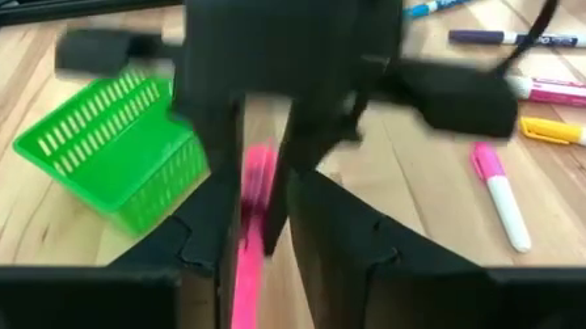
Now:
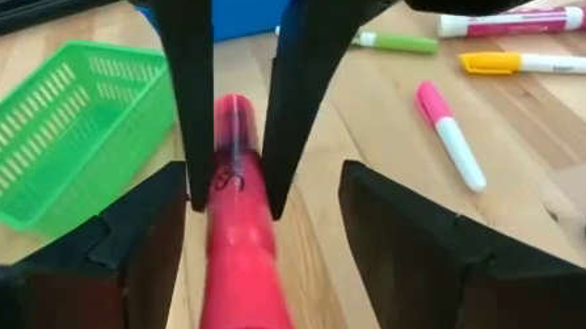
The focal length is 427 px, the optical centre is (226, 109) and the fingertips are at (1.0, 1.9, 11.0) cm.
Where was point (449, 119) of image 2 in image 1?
[501, 179]
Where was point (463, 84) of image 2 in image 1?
[520, 148]
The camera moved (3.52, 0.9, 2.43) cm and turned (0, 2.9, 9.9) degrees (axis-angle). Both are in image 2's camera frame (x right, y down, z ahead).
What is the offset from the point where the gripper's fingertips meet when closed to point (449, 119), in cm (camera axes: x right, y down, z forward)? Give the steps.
In image 1: (501, 179)
Lens distortion: small, but there's too little parallax to triangulate reliably
Depth by eye: about 26.2 cm
Right of the camera = (x - centre x) * depth / focal length = (449 - 226) * 26.2 / 427 = 13.7 cm
Down from the camera = (y - centre y) * depth / focal length = (119 - 109) * 26.2 / 427 = 0.6 cm
Offset = (right, down, depth) - fingertips = (13.7, 0.6, 26.2) - (1.0, 1.9, 11.0) = (12.7, -1.3, 15.2) cm
If I closed now, would that point be between the fingertips? no
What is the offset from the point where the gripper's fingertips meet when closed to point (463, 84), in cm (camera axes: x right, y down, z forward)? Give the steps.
In image 1: (520, 148)
Lens distortion: small
Corrected for the turn = (520, 148) rotated by (0, -2.9, -9.9) degrees = (491, 99)
Parallax in x = 491 - 463 = 28 px
Pixels from centre = 491 - 226 = 265 px
Depth = (focal length * move right - pixels from centre * move ahead) / parallax = (427 * 3.52 - 265 * 2.43) / 28 = (1503.04 - 643.95) / 28 = 859.09 / 28 = 30.7 cm
Right of the camera = (x - centre x) * depth / focal length = (463 - 226) * 30.7 / 427 = 17.0 cm
Down from the camera = (y - centre y) * depth / focal length = (84 - 109) * 30.7 / 427 = -1.8 cm
Offset = (right, down, depth) - fingertips = (17.0, -1.8, 30.7) - (1.0, 1.9, 11.0) = (16.0, -3.7, 19.7) cm
If I closed now, would that point be between the fingertips? no
